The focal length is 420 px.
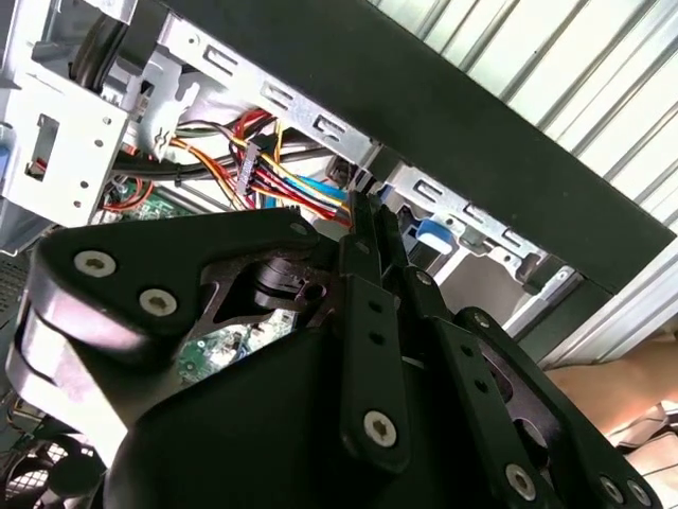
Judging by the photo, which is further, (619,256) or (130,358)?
(619,256)

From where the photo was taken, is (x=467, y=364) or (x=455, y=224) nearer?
(x=467, y=364)

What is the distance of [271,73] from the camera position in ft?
0.474

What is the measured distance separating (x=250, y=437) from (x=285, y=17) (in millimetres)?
127

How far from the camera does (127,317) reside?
0.065 meters

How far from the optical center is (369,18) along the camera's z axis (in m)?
0.136

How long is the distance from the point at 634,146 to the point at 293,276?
0.352 meters

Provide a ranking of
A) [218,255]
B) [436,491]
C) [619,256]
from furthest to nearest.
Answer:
[619,256]
[218,255]
[436,491]

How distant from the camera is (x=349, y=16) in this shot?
13.5cm

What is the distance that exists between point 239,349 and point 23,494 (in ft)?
0.668

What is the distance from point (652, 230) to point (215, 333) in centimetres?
34.8

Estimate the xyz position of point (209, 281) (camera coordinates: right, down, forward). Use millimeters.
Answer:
(-28, 6, 91)

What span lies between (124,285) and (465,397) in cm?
6.5

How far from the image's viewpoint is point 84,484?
34.4 cm

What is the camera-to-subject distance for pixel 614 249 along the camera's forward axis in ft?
0.592

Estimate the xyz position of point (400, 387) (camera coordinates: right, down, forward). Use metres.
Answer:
(0.011, 0.024, 0.074)

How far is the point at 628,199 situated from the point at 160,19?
7.47 inches

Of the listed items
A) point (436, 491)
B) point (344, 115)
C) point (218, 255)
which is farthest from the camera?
point (344, 115)

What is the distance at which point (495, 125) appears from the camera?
153mm

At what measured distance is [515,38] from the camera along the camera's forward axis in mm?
298

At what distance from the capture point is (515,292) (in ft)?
0.715

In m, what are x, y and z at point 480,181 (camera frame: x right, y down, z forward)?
(0.056, -0.028, 0.164)

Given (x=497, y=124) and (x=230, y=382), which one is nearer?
(x=230, y=382)
